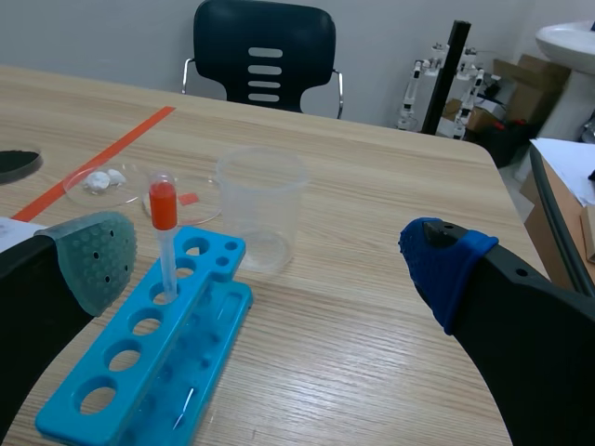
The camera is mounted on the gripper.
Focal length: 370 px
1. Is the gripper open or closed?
It is open.
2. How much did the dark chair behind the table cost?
I can't tell the chair's price from a photo.
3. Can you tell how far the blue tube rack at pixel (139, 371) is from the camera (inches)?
As far as I can tell, the blue tube rack at pixel (139, 371) is 7 inches from the camera.
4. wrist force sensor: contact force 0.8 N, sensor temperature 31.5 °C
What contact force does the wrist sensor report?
0.8 N
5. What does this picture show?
Two gripper fingers are spread over a light wooden table holding a blue rack, a red-topped tube, a clear plastic cup and some shallow dishes, with a dark chair behind.
